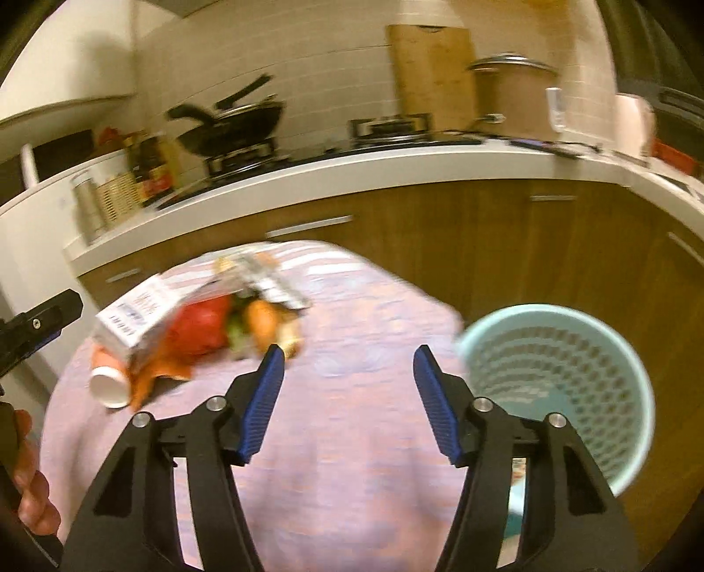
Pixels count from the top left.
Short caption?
Robot gripper in a home kitchen
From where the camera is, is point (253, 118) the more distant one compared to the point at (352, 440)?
yes
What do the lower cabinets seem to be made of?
They seem to be made of wood or a wood-look material.
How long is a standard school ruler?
A standard school ruler is about 30 centimetres long.
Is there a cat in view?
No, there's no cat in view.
